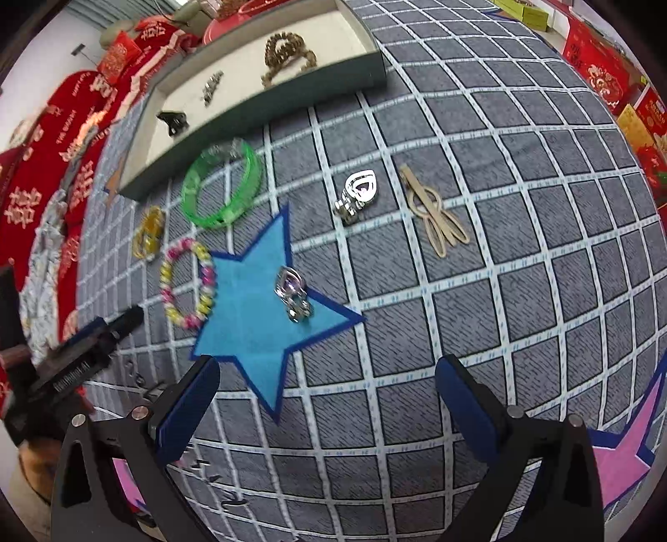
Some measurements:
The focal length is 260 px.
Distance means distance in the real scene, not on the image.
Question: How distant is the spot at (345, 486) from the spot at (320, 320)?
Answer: approx. 4.3 in

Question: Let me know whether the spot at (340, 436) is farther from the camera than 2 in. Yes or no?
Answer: yes

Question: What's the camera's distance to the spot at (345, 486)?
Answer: approx. 4.9 in

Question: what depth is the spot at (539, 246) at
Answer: approx. 4.2 in

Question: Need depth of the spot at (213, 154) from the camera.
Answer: approx. 6.9 in

